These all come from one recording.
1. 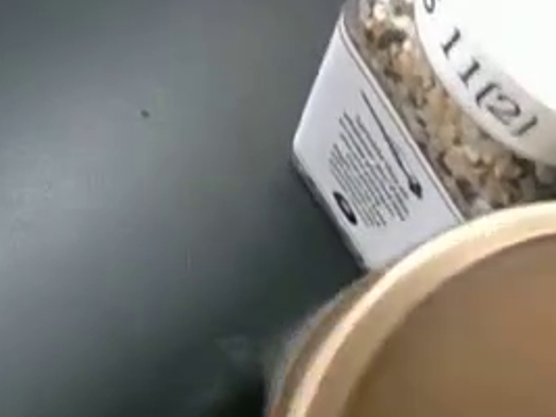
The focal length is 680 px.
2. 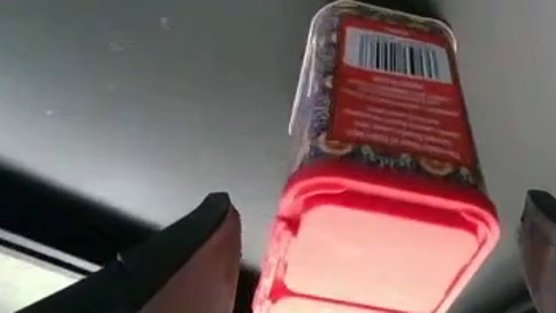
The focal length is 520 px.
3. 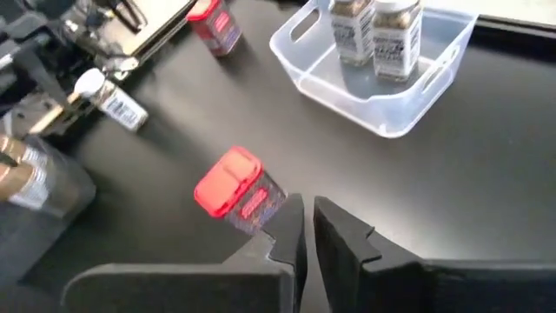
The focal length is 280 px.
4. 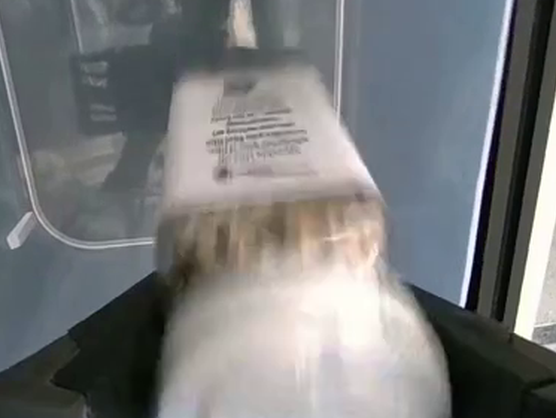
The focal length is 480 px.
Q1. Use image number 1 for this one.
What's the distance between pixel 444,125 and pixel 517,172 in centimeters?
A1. 1.2cm

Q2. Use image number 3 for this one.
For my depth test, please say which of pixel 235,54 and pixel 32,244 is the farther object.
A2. pixel 235,54

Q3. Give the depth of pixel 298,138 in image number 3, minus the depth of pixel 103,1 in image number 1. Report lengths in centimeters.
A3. 19.4cm

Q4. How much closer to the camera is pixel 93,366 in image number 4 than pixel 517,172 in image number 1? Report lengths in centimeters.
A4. 2.4cm

